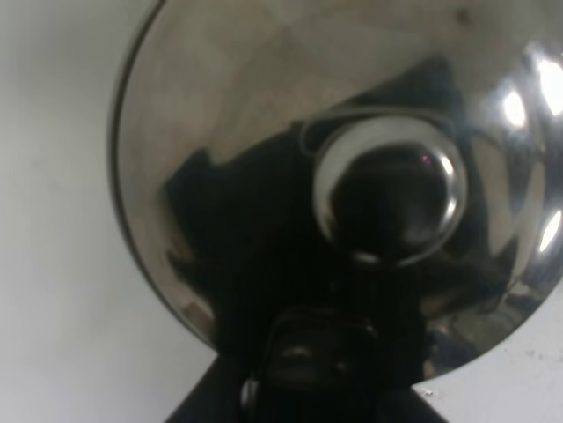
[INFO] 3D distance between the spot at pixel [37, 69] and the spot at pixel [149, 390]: 0.13 metres
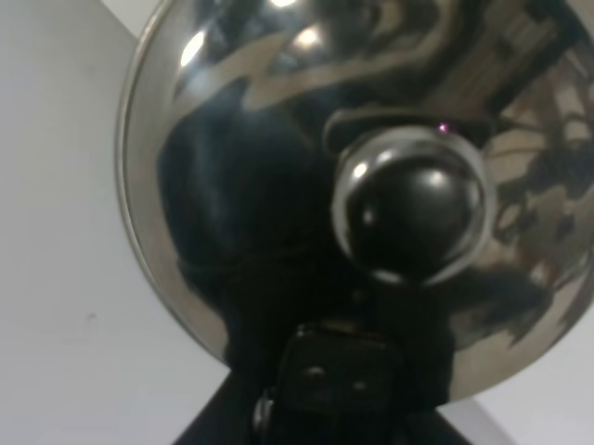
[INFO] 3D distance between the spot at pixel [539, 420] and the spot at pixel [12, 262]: 0.32 metres
